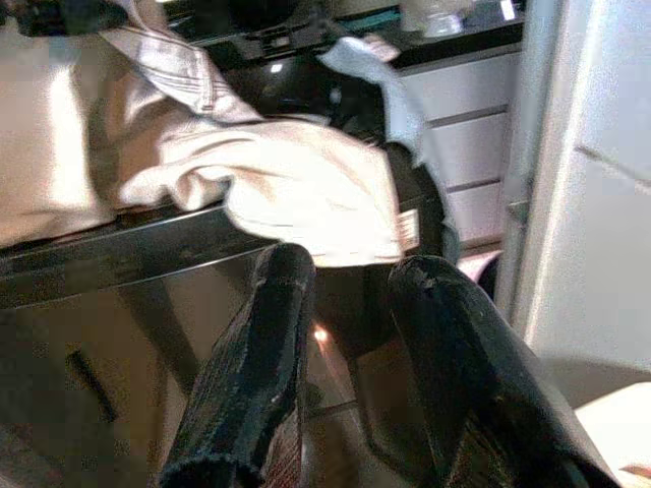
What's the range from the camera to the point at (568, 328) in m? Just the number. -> 0.358
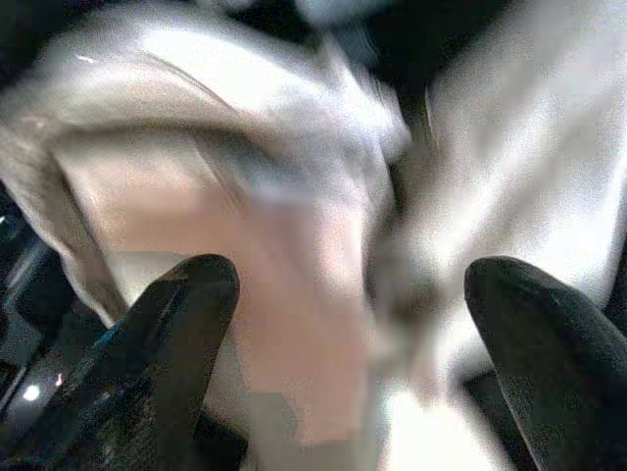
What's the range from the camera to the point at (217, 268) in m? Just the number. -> 0.091
